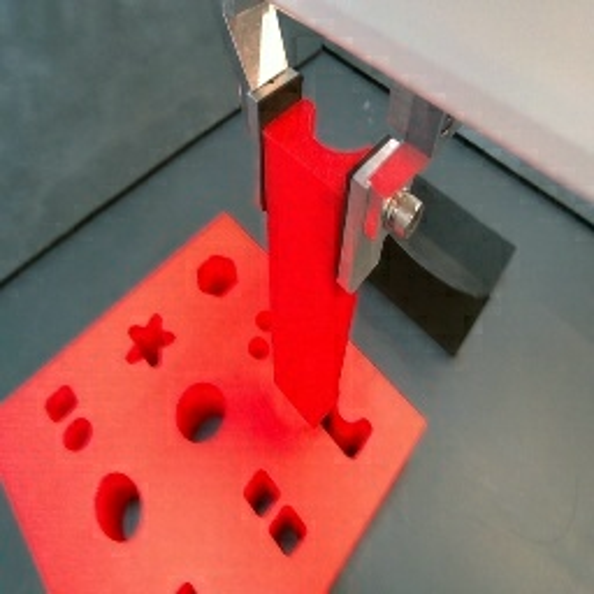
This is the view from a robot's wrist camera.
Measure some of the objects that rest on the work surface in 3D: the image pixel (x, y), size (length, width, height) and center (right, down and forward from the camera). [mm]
1. black block: [444, 277], [111, 110, 64], [143, -35, 362] mm

